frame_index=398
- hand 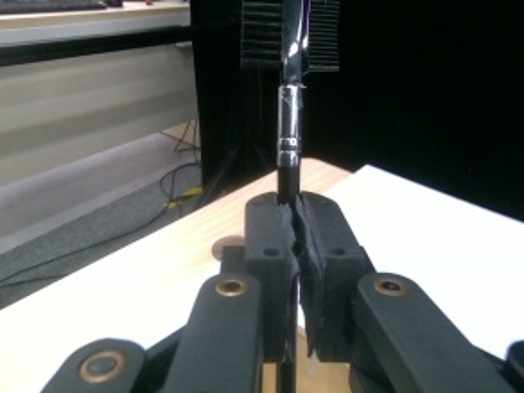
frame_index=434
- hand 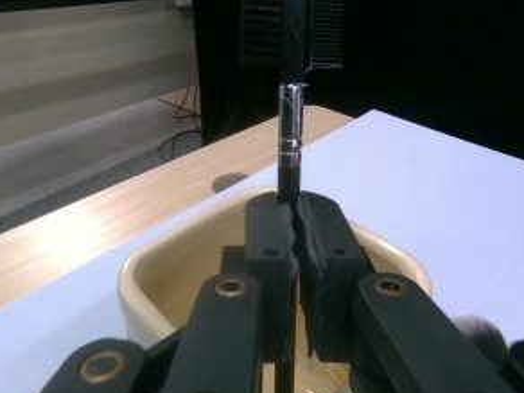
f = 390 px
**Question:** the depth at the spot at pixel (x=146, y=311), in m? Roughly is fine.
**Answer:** It's about 0.1 meters away.

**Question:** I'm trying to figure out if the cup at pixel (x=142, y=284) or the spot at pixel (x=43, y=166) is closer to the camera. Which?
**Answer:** The cup at pixel (x=142, y=284) is the nearer one.

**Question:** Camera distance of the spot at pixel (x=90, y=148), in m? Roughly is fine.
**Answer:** About 1.7 meters from the camera.

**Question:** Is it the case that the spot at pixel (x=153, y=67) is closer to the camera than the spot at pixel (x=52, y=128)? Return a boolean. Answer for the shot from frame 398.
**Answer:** false

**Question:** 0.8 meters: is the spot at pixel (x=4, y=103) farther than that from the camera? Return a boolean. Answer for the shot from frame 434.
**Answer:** true

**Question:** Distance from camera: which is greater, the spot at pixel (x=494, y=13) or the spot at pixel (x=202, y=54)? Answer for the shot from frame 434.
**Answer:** The farther one is the spot at pixel (x=202, y=54).

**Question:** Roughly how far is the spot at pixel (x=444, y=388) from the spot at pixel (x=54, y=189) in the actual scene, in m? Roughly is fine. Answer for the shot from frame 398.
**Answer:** roughly 1.8 meters

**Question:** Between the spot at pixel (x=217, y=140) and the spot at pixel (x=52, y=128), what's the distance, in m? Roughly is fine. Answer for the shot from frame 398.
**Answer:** Approximately 0.6 meters.

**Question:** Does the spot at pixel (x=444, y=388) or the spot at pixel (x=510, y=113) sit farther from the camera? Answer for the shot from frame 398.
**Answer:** The spot at pixel (x=510, y=113) is the farther one.

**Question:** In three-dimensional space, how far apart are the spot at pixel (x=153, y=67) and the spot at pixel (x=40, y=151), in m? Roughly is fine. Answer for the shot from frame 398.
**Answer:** 0.5 meters or so.

